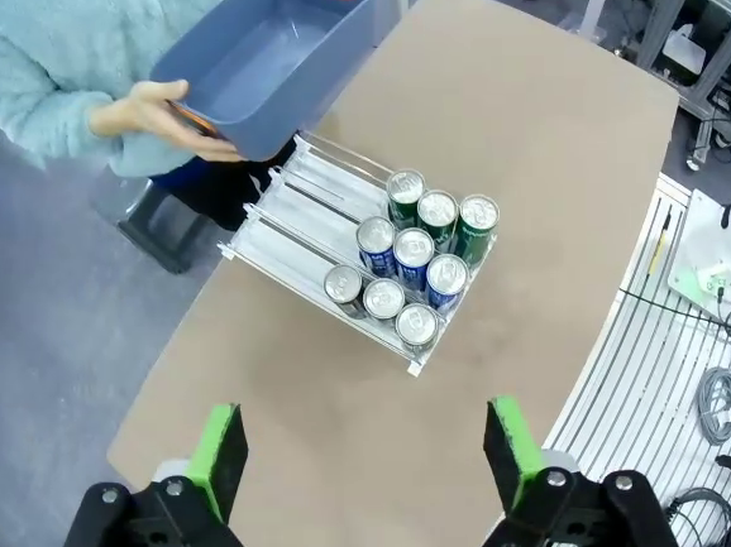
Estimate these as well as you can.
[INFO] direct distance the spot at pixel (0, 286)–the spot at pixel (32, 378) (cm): 58.8
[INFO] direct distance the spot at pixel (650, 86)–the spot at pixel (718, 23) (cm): 131.7
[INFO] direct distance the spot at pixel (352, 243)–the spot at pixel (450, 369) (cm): 25.1
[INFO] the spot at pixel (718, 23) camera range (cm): 131.8
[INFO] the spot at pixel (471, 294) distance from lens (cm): 68.6
